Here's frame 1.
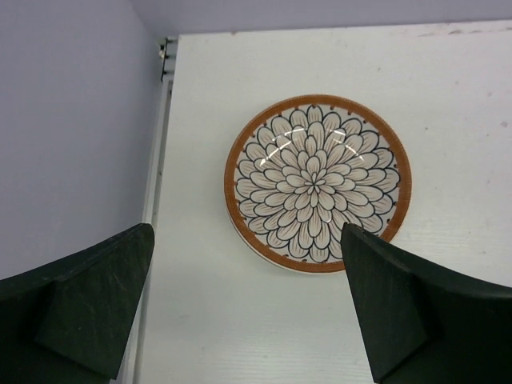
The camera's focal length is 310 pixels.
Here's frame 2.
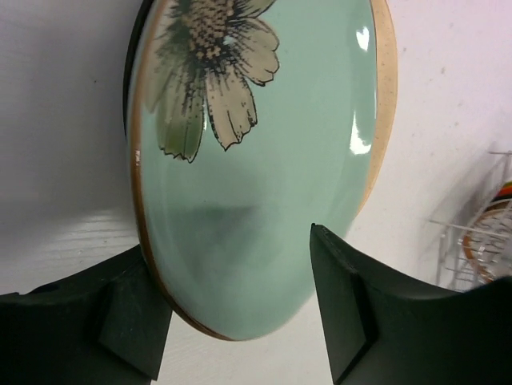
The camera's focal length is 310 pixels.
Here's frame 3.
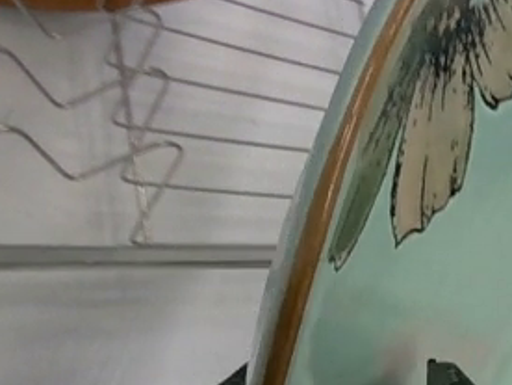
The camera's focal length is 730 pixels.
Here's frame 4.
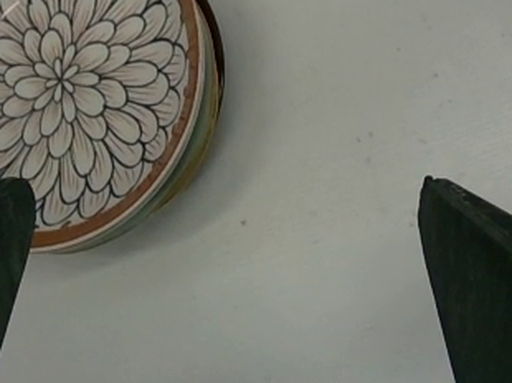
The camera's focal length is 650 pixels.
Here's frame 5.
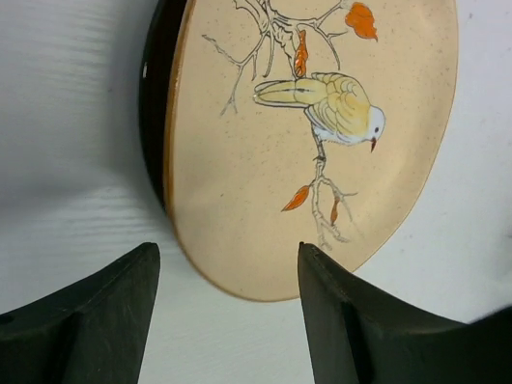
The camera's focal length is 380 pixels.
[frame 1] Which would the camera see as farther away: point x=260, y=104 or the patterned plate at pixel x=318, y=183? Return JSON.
{"estimate": "point x=260, y=104"}
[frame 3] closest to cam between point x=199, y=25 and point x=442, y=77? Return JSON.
{"estimate": "point x=442, y=77"}
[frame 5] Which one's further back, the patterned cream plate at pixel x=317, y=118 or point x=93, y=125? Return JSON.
{"estimate": "patterned cream plate at pixel x=317, y=118"}
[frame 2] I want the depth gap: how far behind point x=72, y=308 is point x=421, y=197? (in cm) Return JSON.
{"estimate_cm": 36.2}
